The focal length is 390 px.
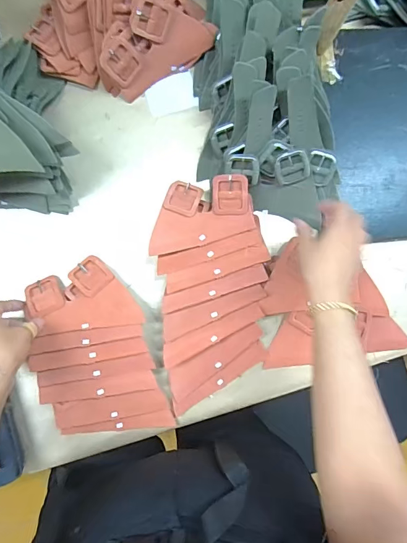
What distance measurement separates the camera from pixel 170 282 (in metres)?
0.517

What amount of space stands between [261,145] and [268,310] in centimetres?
22.0

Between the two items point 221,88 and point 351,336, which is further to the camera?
point 221,88

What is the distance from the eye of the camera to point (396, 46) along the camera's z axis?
22.11 inches

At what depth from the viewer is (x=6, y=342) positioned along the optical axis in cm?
41.2

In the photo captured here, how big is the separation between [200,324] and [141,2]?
1.341 feet

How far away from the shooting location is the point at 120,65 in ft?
1.660

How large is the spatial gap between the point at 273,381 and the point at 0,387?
35.2 centimetres

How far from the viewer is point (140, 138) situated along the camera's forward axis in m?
0.558

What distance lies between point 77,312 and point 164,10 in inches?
15.80

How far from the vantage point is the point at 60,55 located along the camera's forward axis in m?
0.522

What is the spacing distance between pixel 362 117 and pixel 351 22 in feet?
0.536

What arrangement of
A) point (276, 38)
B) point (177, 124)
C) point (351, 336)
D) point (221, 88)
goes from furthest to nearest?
point (177, 124)
point (221, 88)
point (276, 38)
point (351, 336)

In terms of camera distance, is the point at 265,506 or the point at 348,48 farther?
the point at 348,48

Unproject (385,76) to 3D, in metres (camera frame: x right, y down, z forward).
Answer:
(0.261, -0.280, 0.558)

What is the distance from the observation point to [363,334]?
0.551 metres

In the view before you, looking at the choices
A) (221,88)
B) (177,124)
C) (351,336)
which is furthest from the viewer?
(177,124)

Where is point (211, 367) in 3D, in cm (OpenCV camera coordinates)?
(1.1, 13.2, 53.4)

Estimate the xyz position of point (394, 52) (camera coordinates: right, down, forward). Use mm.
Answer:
(276, -317, 561)

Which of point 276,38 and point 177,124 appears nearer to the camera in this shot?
point 276,38

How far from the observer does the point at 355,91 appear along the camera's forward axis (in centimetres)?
55.0

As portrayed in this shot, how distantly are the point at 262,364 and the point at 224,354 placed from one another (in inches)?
2.33

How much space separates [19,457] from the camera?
1.613 feet
